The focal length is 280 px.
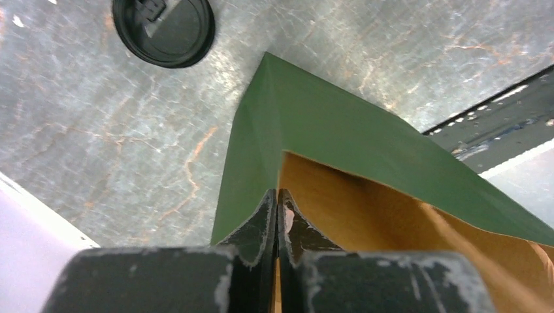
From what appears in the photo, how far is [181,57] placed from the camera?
0.292 m

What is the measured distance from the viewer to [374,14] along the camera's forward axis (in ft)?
1.088

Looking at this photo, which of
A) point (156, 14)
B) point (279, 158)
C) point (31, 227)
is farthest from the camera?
point (31, 227)

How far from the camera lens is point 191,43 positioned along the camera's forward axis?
11.35 inches

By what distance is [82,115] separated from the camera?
0.362 m

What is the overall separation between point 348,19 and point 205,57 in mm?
177

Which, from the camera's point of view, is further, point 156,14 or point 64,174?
point 64,174

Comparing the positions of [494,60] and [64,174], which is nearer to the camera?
[494,60]

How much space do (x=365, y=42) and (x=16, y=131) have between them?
1.519ft

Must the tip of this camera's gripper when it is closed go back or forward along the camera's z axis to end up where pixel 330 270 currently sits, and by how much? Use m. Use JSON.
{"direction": "back", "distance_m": 0.117}

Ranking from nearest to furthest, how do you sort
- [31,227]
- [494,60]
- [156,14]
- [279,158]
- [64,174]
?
1. [279,158]
2. [156,14]
3. [494,60]
4. [64,174]
5. [31,227]

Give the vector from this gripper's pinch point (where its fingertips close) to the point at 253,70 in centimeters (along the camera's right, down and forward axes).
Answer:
(-3.3, -12.7, 20.2)

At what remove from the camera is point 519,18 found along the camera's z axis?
1.136 ft

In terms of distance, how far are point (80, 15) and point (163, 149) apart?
0.178 metres

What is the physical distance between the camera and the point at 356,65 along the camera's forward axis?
358 mm

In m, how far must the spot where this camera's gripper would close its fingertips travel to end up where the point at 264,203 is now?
0.035

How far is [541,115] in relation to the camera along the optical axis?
1.340ft

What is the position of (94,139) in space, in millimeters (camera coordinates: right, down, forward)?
(-253, -24, 379)

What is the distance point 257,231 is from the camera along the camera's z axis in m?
0.088

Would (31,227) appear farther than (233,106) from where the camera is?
Yes

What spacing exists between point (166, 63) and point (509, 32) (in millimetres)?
414

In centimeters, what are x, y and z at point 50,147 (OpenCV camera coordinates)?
(-31.4, -1.3, 38.0)

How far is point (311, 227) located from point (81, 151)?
0.412 meters

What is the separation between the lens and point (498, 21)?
346mm

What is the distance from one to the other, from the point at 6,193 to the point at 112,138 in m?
0.191

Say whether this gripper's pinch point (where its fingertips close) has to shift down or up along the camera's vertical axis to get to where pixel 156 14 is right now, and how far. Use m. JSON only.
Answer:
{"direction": "up", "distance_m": 0.162}

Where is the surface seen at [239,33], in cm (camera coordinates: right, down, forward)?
(-5.0, -14.6, 33.1)
